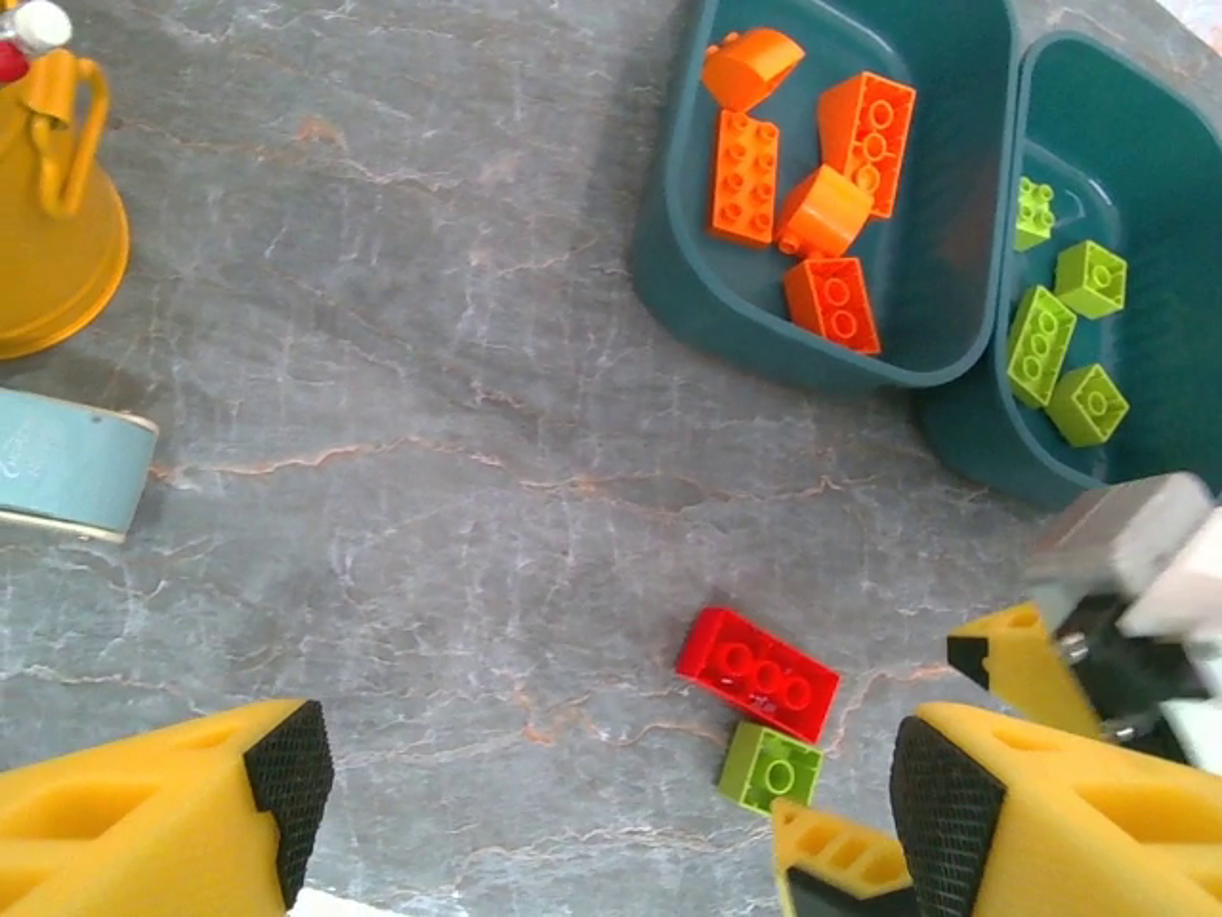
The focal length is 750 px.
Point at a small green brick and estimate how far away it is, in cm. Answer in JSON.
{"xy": [770, 765], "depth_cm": 30.3}
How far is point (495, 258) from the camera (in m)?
0.321
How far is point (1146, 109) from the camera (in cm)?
41.6
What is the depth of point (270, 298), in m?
0.285
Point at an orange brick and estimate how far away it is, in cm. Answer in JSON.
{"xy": [749, 144], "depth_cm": 36.5}
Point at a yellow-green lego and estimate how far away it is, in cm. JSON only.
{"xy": [1093, 276], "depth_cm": 42.5}
